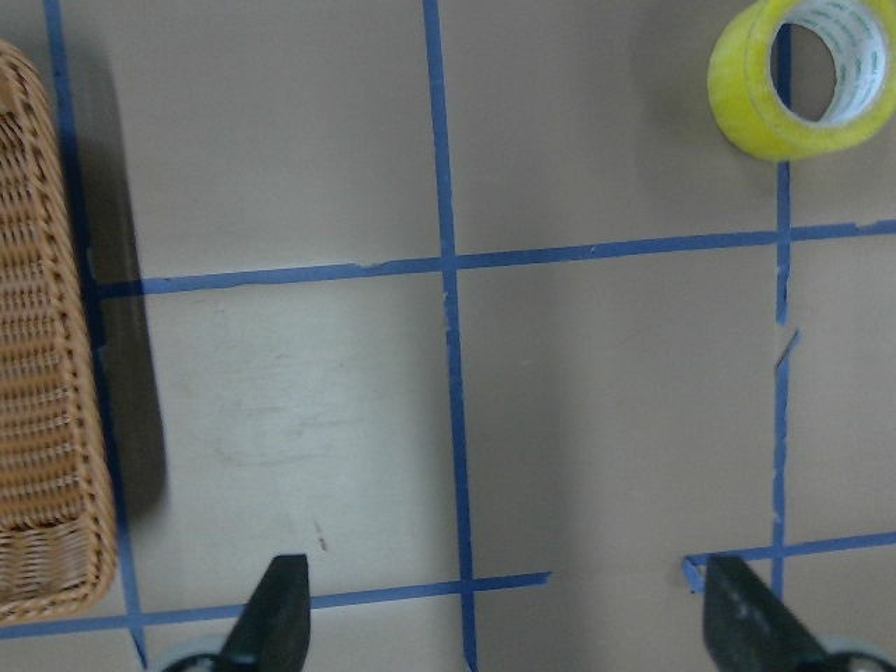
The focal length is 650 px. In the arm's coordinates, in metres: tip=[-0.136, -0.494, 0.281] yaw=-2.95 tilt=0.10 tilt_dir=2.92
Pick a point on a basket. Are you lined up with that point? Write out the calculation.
Basket: pixel (58, 510)
Where the gripper would land: (432, 362)
Gap right in the picture: about -0.243 m
Gap up in the picture: about -0.087 m
Picture right, in the arm's axes = (cos(yaw), sin(yaw)) = (cos(-2.95), sin(-2.95)) = (-0.982, -0.190)
Picture up, in the arm's axes = (-sin(yaw), cos(yaw)) = (0.190, -0.982)
Move = gap right * picture right + gap up * picture up = -0.243 * (-0.982, -0.190) + (-0.087) * (0.190, -0.982) = (0.222, 0.132) m
Goal = tip + move = (-0.136, -0.494) + (0.222, 0.132) = (0.086, -0.362) m
Distance to move = sqrt(0.222^2 + 0.132^2) = 0.258 m
Lined up (within 0.02 m)? 0.258 >= 0.02, so no
